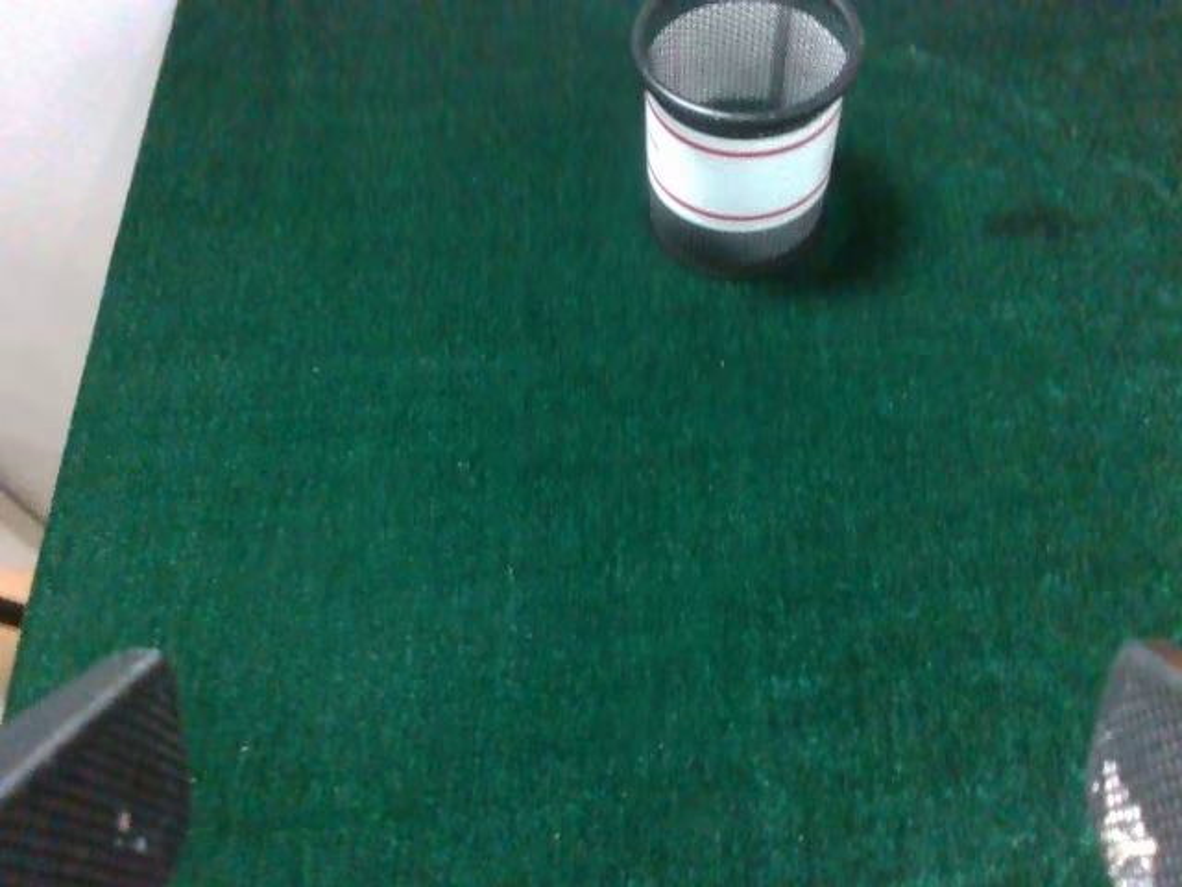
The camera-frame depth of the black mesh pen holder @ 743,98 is 19.0 inches.
